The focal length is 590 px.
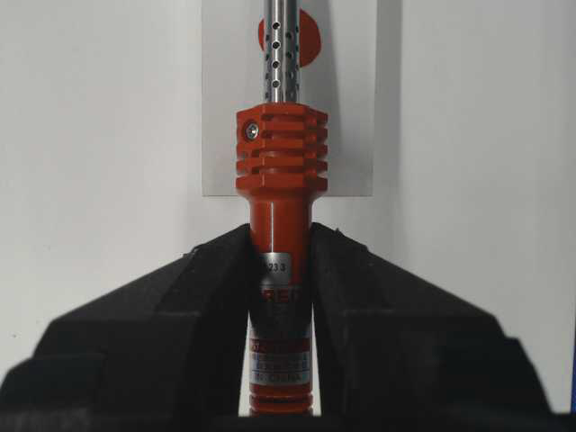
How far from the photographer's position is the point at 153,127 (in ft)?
0.633

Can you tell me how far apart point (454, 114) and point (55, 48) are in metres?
0.136

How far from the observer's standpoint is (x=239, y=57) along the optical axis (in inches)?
7.21

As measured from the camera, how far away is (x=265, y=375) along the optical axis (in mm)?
144

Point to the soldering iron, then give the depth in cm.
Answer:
(281, 162), 14.6 cm

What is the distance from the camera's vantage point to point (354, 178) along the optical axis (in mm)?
190

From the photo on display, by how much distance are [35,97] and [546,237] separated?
184 mm

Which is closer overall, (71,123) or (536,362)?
(71,123)

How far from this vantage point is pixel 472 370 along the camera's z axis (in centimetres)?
7.0

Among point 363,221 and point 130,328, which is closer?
point 130,328

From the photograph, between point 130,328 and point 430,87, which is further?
point 430,87

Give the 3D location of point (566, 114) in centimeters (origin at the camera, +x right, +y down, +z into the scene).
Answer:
(10.2, -4.0, 21.2)

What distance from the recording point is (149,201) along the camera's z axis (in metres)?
0.195

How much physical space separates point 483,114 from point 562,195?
4.3 cm

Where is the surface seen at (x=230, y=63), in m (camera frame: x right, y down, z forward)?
(-0.017, -0.050, 0.183)

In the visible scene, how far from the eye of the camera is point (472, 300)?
0.213 m

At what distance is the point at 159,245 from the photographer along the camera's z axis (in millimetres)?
197

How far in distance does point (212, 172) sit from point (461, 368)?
127mm
